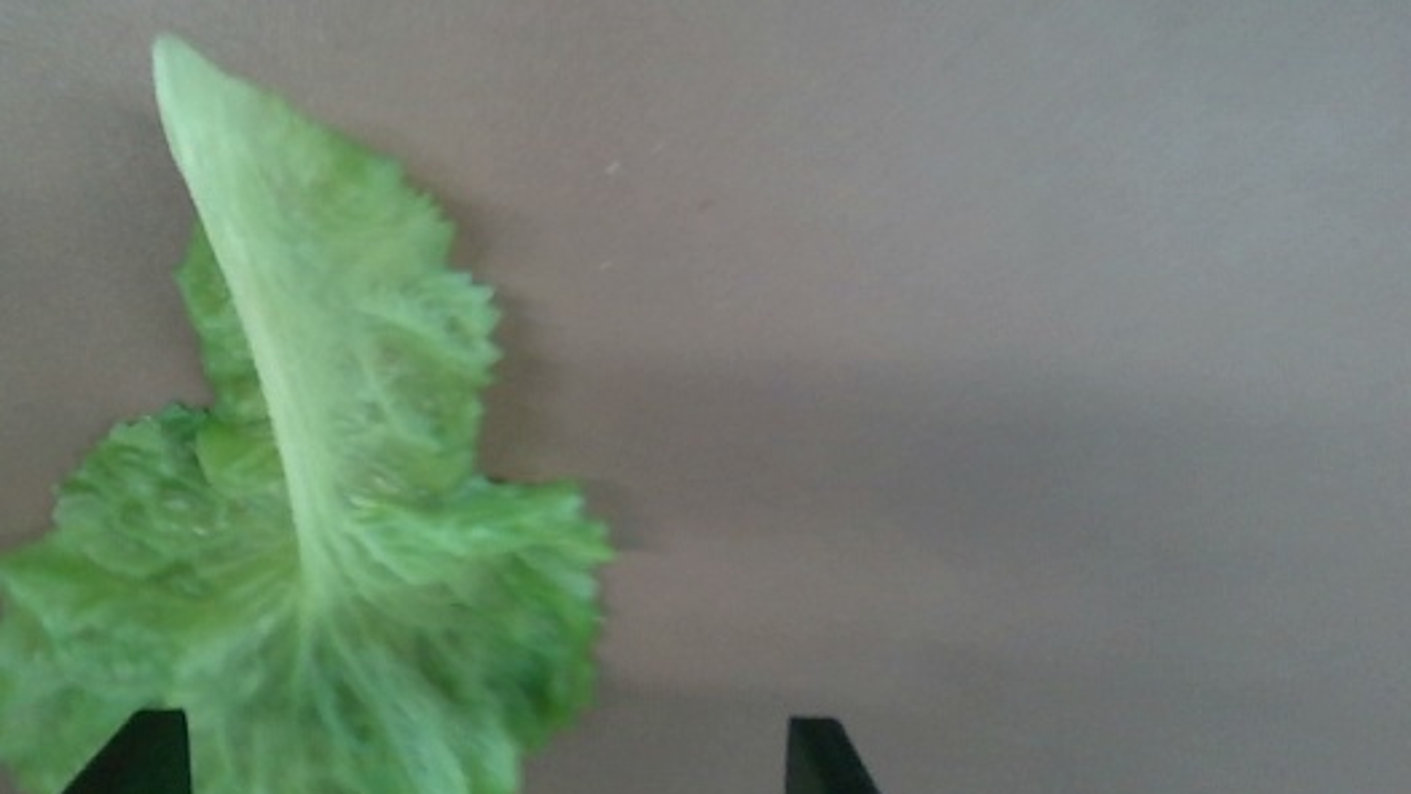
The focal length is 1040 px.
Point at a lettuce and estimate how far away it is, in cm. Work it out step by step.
Location: (293, 561)
Edges: (92, 453), (595, 615)
Apparent span = √((595 - 92)² + (615 - 453)²) = 528 px
Physical span ≈ 10.1 cm
Depth = focal length × physical span / apparent span = 1040 × 10.1 / 528 = 19.9 cm
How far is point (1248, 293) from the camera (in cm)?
20.4
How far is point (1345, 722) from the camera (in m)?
0.22
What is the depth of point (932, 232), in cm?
19.8
